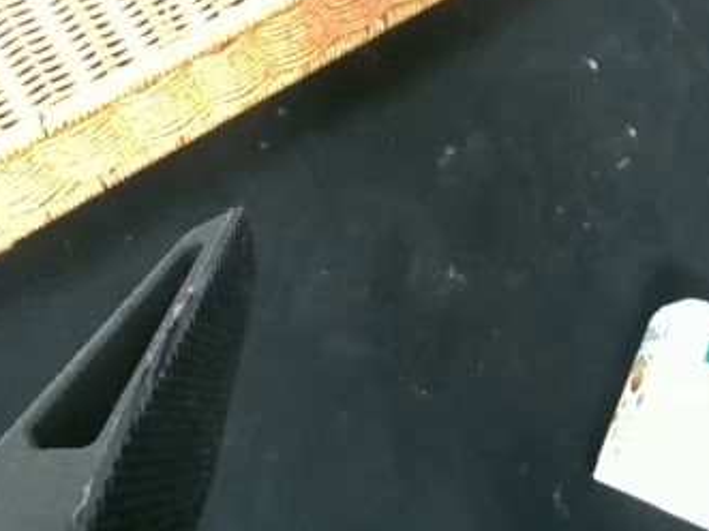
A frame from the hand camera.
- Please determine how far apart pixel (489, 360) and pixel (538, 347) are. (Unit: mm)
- 22 millimetres.
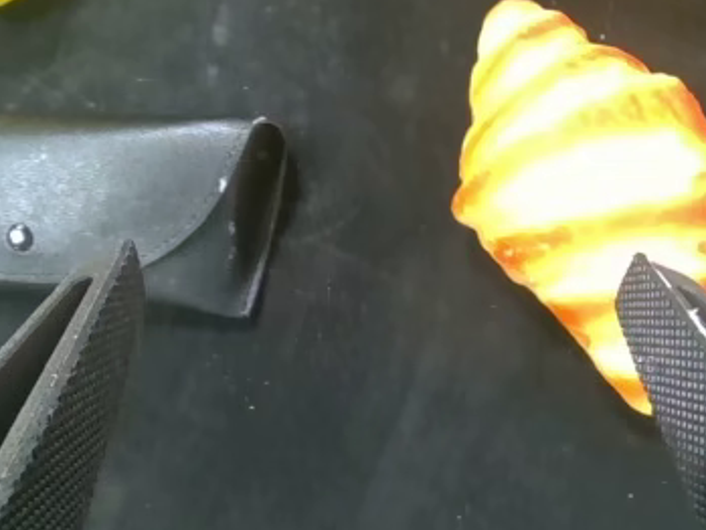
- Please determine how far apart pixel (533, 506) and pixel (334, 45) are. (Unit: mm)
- 190 millimetres.
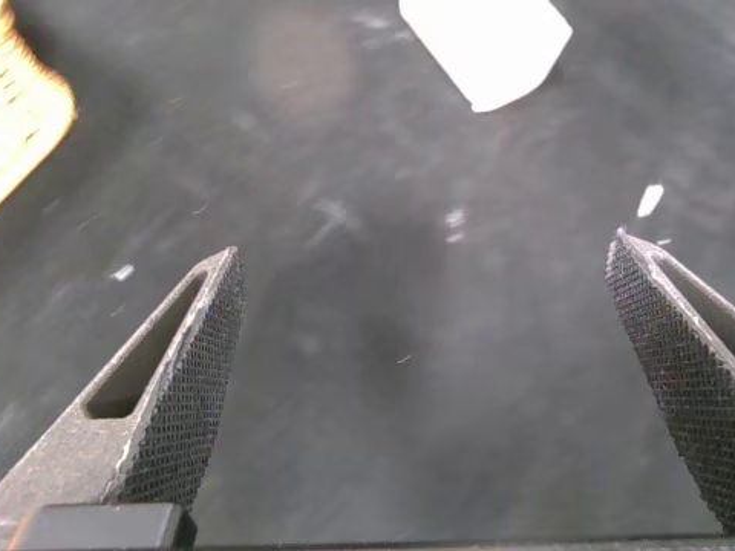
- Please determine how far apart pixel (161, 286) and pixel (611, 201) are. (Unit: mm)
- 225 millimetres.
